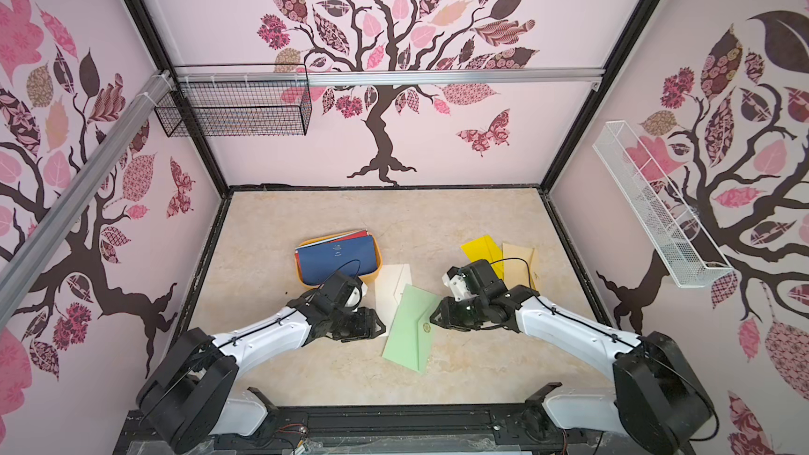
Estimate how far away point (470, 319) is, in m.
0.741
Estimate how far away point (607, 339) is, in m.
0.480
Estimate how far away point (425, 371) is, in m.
0.832
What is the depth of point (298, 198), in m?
1.217
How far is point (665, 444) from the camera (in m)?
0.414
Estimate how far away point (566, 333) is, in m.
0.526
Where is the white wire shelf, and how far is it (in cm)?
(651, 202), 82.1 cm
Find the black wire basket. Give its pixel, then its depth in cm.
(182, 112), 100.0 cm
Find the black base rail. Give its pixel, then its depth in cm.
(498, 429), 74.4 cm
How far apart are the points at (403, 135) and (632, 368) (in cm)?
87.0
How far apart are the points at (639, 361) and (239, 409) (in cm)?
58.8
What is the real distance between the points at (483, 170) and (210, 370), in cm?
107.4
